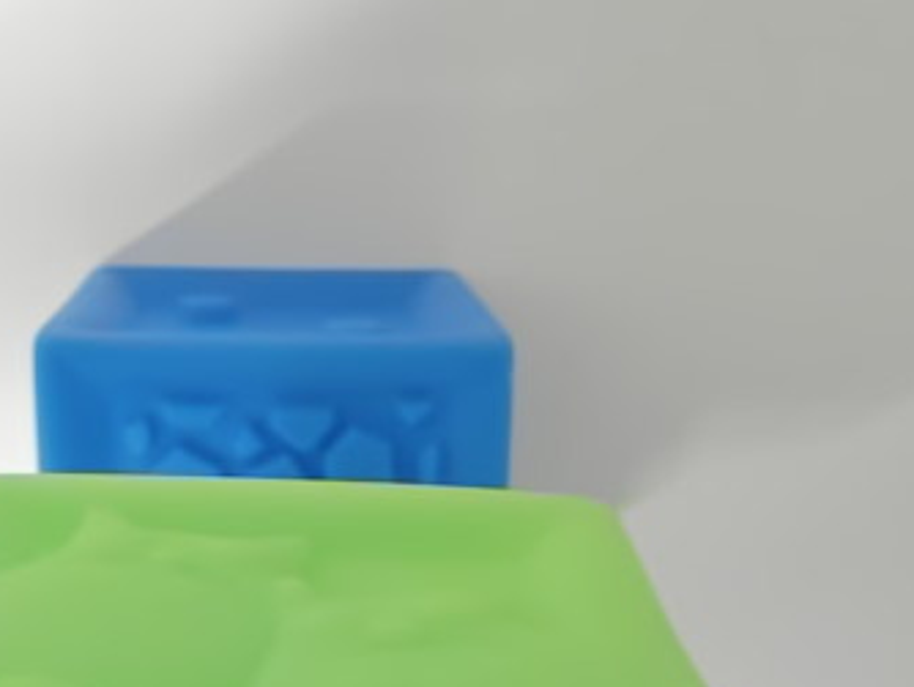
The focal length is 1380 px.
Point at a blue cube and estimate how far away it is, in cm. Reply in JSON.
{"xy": [171, 370], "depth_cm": 15.4}
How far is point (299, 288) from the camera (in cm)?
19.0
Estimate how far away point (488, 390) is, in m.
0.154
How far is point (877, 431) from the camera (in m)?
0.208
